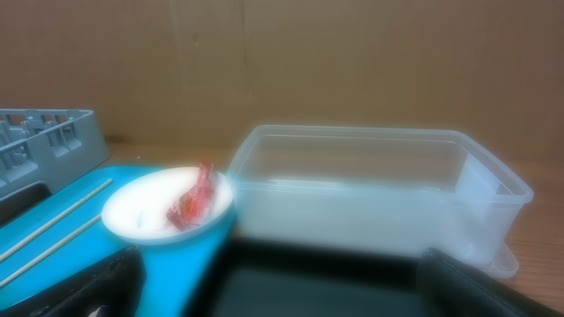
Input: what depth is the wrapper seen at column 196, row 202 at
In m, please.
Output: 0.411
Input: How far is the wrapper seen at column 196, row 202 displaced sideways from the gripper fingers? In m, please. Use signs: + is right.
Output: -0.122
